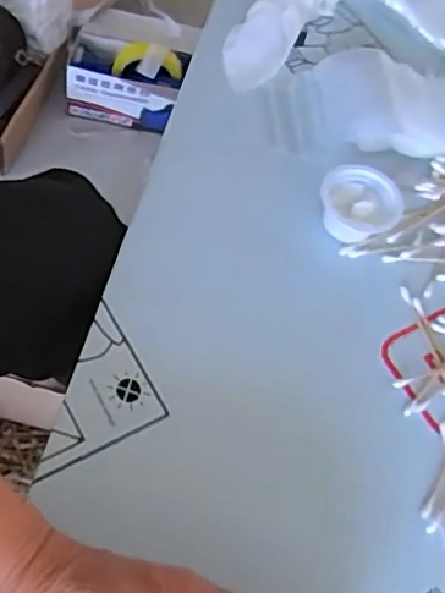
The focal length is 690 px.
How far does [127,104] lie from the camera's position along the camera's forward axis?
3.408 ft

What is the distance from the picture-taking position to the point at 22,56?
0.957 meters

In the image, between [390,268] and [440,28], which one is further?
[440,28]

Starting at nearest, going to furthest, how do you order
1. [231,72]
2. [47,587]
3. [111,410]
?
[47,587] → [111,410] → [231,72]

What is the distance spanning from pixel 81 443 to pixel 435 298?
0.246 meters

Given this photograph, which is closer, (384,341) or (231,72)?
(384,341)

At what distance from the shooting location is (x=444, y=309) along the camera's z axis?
460 millimetres

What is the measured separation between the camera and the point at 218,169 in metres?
0.493

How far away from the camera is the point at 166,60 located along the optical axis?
3.268 feet

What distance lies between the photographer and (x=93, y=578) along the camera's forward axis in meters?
0.285

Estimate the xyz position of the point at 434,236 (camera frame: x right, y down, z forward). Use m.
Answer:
(0.143, -0.041, 0.485)

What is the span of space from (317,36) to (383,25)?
0.054 metres

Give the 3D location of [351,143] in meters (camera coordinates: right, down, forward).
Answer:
(0.091, -0.110, 0.504)

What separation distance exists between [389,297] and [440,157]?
4.87 inches

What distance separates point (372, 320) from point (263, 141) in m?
0.154

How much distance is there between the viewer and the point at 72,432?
0.379 meters

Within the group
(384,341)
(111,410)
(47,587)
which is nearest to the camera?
(47,587)

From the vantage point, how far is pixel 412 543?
0.387 metres

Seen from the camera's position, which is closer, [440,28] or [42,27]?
[440,28]

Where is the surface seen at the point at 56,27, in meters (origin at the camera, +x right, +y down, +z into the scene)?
(-0.251, -0.407, 1.028)

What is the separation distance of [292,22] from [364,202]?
0.173 m

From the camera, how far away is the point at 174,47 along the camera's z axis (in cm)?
104.3

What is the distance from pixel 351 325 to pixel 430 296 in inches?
2.38
